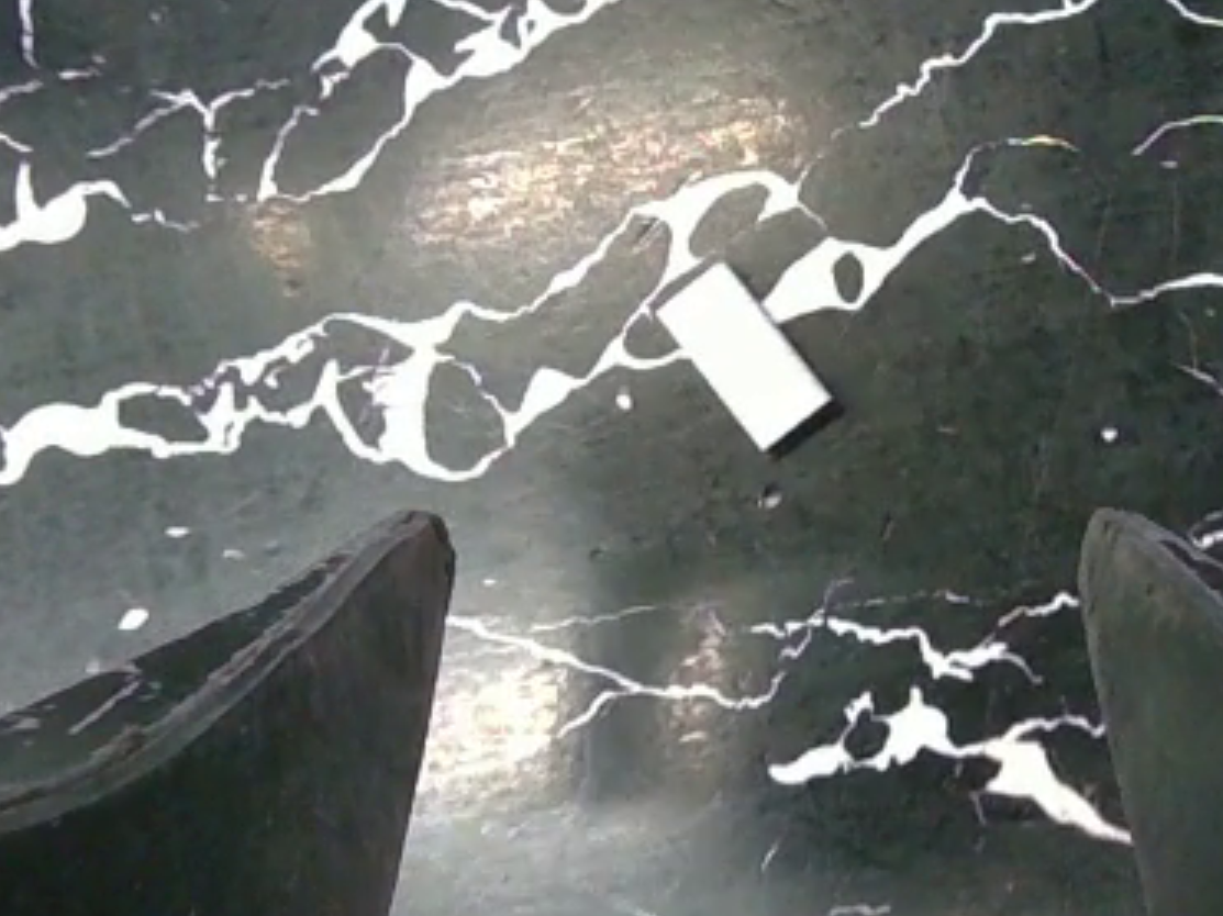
How long is the slim white bar located at (716, 324) physically (mm)? Just the number. 27
With the gripper opened to 24 mm, will the slim white bar located at (716, 324) fit between the fingers? (Y/N) Y
How far does the slim white bar located at (716, 324) lie from the point of view of this shot (mm)? Just the number. 189
